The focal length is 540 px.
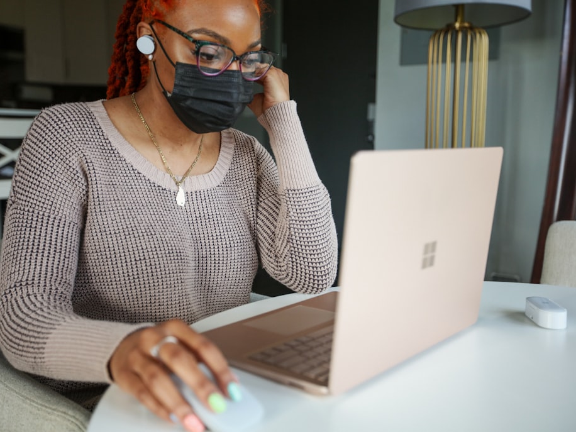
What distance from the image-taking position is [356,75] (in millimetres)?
3593

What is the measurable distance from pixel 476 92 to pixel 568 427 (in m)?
2.23

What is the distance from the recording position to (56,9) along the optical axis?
4.81 m

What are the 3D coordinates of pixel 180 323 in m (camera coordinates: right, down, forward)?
(-0.11, 0.11, 0.54)

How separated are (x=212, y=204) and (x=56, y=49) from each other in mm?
4542

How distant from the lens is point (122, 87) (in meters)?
1.24

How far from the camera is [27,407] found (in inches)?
28.7

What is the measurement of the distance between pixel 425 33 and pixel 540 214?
43.9 inches

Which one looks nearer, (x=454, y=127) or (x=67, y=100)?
(x=454, y=127)

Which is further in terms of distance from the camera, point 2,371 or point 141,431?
point 2,371

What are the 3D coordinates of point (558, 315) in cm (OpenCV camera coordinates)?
(40, 15, 82)

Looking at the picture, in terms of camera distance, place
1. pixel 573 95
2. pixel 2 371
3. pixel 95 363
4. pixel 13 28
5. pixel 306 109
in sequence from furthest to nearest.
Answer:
pixel 13 28 > pixel 306 109 > pixel 573 95 > pixel 2 371 > pixel 95 363

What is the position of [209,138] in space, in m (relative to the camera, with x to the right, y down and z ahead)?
(-0.17, -0.16, 1.15)

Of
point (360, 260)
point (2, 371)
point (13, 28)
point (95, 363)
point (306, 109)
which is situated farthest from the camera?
point (13, 28)

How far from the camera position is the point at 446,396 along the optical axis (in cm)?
59

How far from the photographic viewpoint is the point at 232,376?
0.51 metres

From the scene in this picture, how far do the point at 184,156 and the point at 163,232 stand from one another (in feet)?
0.61

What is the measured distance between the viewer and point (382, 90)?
10.3ft

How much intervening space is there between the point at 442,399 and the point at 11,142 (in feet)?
10.8

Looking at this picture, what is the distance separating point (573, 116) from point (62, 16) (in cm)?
439

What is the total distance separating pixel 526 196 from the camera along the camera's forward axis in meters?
2.67

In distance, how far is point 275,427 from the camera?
52 cm

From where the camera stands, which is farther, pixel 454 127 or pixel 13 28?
pixel 13 28
